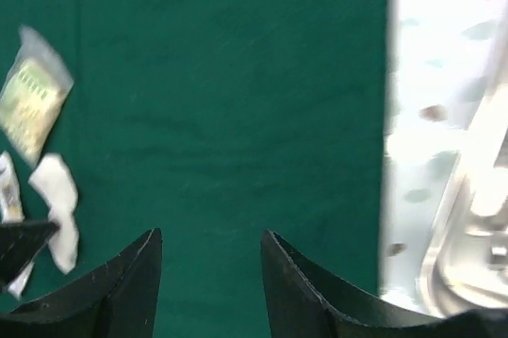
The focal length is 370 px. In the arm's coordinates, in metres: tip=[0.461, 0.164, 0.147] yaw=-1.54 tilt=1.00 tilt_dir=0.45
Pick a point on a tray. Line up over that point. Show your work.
Tray: pixel (470, 234)
Going straight down, the gripper lands at: (309, 220)
Gap right in the image ≈ 0.093 m
Gap up in the image ≈ -0.005 m
Image right, in the arm's axes = (cos(yaw), sin(yaw)) = (cos(-1.54), sin(-1.54)) = (0.031, -1.000)
Image up, in the arm's axes = (-sin(yaw), cos(yaw)) = (1.000, 0.031)
Move = gap right · image right + gap up · image up = 0.093 · (0.031, -1.000) + (-0.005) · (1.000, 0.031) = (-0.002, -0.093) m
Target = tip + move = (0.461, 0.164) + (-0.002, -0.093) = (0.459, 0.071) m
Length of the move = √((-0.002)² + (-0.093)²) = 0.093 m
Lined up already (within 0.02 m)? 0.093 ≥ 0.02, so no
